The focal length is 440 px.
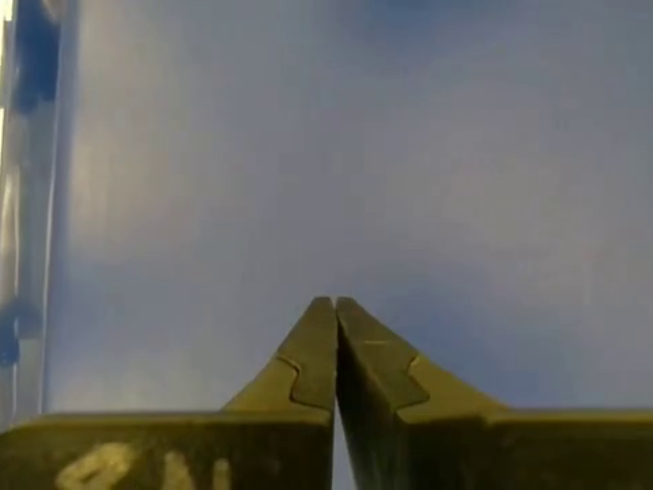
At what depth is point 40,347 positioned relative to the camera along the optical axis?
0.22m

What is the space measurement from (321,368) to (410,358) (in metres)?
0.01

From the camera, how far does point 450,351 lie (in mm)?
165

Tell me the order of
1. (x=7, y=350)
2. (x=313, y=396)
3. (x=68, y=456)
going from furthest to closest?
(x=7, y=350) > (x=313, y=396) > (x=68, y=456)

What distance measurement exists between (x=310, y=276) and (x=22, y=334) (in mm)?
162

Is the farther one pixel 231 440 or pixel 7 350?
pixel 7 350

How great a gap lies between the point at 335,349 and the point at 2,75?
28.1cm

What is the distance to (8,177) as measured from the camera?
0.767 ft

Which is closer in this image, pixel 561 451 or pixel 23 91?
pixel 561 451

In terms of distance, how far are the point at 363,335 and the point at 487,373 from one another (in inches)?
3.80

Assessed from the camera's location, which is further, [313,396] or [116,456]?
[313,396]

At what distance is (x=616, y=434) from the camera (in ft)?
0.12

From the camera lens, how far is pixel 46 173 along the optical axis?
0.23 meters

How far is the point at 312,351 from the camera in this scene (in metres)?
0.07

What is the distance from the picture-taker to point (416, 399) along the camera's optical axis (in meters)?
0.06

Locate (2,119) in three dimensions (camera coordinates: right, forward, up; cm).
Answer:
(-18.6, 24.1, 7.2)

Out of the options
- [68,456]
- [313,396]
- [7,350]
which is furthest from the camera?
[7,350]

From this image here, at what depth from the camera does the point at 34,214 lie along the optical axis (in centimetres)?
22.9

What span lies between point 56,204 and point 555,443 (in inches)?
9.88

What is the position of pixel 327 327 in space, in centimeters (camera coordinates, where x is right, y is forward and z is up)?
(0.0, 8.4, -1.5)

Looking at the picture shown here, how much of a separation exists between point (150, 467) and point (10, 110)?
0.925 ft

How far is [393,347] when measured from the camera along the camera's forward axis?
7.7cm

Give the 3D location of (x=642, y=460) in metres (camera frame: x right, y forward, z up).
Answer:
(0.025, 0.037, -0.017)
